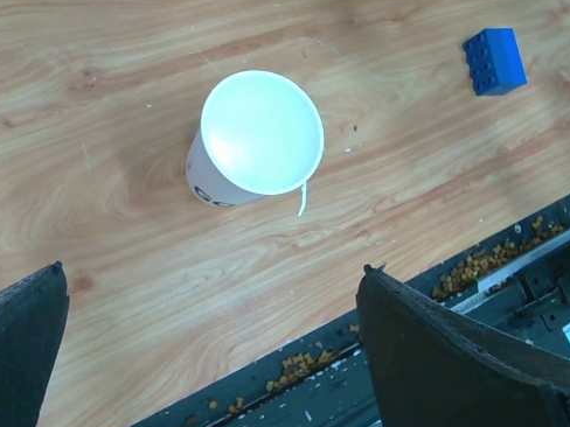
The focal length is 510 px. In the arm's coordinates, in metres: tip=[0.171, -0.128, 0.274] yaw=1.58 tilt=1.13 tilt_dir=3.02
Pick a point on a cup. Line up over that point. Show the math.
Cup: pixel (254, 156)
Going straight down, the gripper lands at: (123, 309)
Offset right in the picture ≈ 0.071 m
Offset up in the picture ≈ 0.098 m
Picture right, in the arm's axes = (cos(yaw), sin(yaw)) = (cos(1.58), sin(1.58)) = (-0.009, 1.000)
Picture up, in the arm's axes = (-sin(yaw), cos(yaw)) = (-1.000, -0.009)
Move = offset right · picture right + offset up · picture up = 0.071 · (-0.009, 1.000) + 0.098 · (-1.000, -0.009) = (-0.099, 0.070) m
New position = tip + move = (0.171, -0.128) + (-0.099, 0.070) = (0.072, -0.058) m
Length of the move = √((-0.099)² + 0.070²) = 0.121 m
Lined up to begin with (within 0.02 m)? 0.121 ≥ 0.02, so no
